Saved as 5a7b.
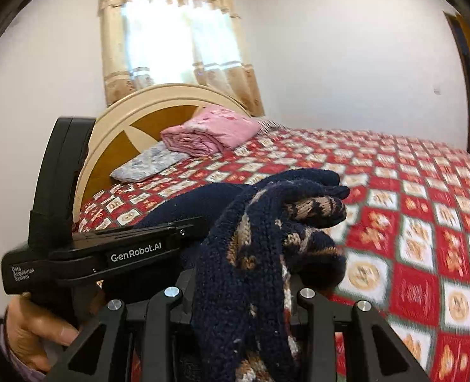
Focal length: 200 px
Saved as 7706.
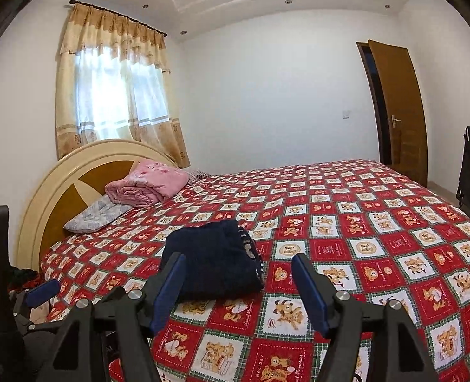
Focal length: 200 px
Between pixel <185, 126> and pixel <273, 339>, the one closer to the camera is pixel <273, 339>.
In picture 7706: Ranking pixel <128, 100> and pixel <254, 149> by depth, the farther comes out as pixel <254, 149>.
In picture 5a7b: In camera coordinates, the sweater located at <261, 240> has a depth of 82 mm.
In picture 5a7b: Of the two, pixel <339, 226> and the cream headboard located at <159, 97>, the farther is the cream headboard located at <159, 97>.
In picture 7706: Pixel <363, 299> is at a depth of 236 mm.
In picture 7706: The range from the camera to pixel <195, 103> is 2391 mm.
